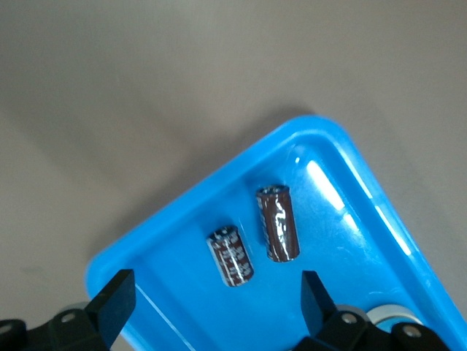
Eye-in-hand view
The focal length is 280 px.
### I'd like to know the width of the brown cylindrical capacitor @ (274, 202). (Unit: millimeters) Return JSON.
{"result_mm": 25}

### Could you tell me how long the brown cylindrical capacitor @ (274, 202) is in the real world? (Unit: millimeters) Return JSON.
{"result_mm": 66}

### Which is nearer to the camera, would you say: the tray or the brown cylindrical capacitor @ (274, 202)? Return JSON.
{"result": "brown cylindrical capacitor"}

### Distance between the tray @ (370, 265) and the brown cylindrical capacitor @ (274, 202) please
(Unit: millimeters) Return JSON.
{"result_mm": 122}

